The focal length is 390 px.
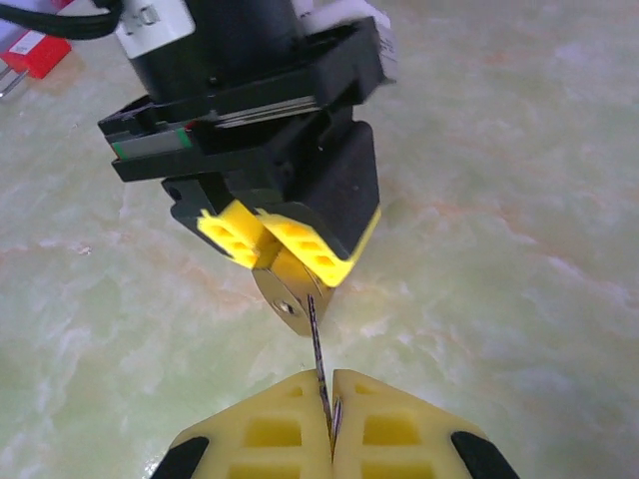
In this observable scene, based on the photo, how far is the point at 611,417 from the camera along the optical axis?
0.490ft

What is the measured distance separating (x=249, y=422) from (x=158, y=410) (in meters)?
0.14

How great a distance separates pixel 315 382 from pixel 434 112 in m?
0.20

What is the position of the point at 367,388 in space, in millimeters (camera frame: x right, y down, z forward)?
(10, 31, 81)

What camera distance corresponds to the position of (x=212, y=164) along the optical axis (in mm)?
119

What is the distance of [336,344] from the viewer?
18.5cm

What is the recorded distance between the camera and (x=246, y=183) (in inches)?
4.69

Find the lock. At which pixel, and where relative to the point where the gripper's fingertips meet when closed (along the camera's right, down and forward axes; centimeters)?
(284, 295), offset (-1.7, -1.4, 6.6)

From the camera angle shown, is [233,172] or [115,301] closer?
[233,172]

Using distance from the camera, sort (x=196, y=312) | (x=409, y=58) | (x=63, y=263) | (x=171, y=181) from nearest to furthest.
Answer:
(x=171, y=181), (x=196, y=312), (x=63, y=263), (x=409, y=58)

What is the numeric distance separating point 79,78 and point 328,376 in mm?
349

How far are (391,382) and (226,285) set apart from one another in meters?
0.10

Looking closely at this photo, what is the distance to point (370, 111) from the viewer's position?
25.3cm

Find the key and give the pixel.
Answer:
[318, 361]

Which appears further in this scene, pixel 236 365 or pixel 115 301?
pixel 115 301

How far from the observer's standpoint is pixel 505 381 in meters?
0.16

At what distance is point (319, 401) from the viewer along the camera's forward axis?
0.07 meters

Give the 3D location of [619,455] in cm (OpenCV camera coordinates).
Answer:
(11.1, 8.0, 14.4)

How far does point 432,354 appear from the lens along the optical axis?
0.17 metres
